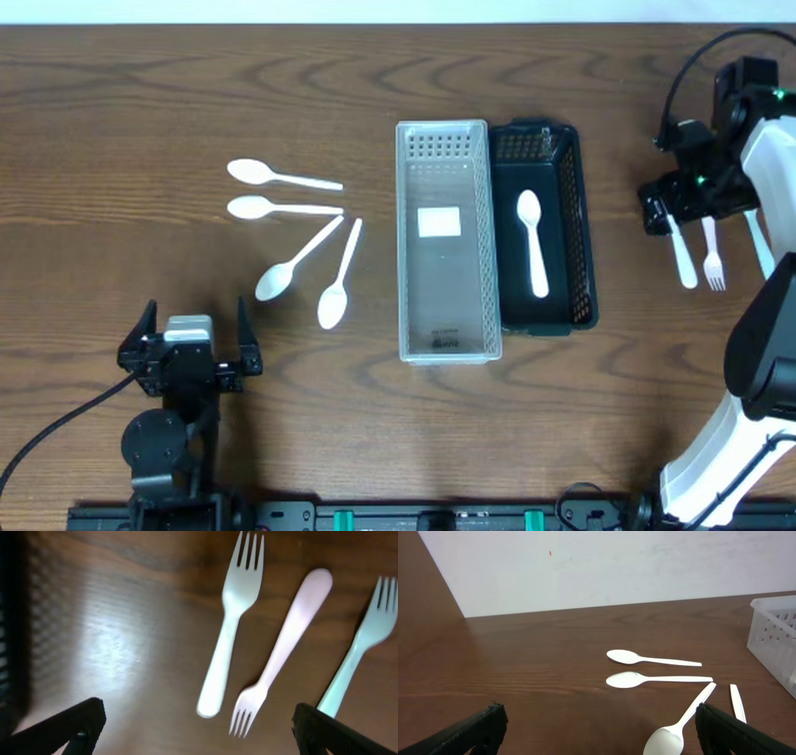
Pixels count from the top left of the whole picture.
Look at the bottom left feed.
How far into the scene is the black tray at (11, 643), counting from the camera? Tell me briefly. About 15.8 centimetres from the camera.
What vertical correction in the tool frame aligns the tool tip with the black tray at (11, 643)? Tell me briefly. Just 0.4 centimetres up.
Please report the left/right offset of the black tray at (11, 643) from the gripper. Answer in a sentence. It comes to 14.8 centimetres left.
